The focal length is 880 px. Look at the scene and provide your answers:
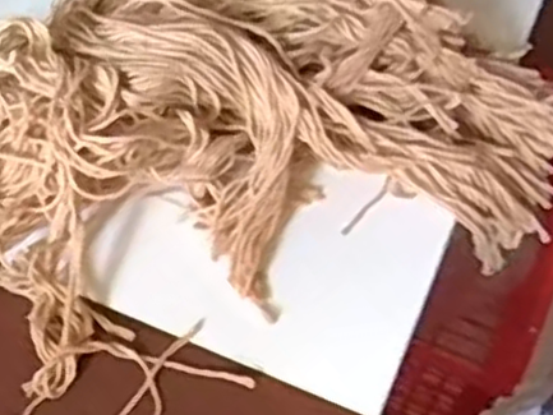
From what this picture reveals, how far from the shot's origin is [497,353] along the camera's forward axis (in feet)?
2.849

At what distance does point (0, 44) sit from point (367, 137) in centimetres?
17.6

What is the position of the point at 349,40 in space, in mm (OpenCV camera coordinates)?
(34, -83, 454)

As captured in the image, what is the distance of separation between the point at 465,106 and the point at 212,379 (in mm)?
190

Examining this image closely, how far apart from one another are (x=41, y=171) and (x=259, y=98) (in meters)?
0.108

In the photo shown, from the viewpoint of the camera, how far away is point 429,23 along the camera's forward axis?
46.4 cm

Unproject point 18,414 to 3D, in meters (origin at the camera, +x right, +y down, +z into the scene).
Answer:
(-0.108, 0.087, 0.354)

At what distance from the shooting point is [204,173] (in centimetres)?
40.9

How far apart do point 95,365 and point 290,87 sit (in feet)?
0.515

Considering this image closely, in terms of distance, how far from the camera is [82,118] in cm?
38.1

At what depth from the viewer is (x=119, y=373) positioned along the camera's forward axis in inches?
14.62

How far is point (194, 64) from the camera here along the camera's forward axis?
0.407 meters

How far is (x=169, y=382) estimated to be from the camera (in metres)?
0.372

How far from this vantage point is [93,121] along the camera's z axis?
38.1 cm

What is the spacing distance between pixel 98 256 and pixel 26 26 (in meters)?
0.113

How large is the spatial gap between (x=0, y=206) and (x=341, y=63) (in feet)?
0.572

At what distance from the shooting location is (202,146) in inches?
15.84

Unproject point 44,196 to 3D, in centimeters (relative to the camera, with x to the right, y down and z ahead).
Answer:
(-10.5, -0.6, 38.9)
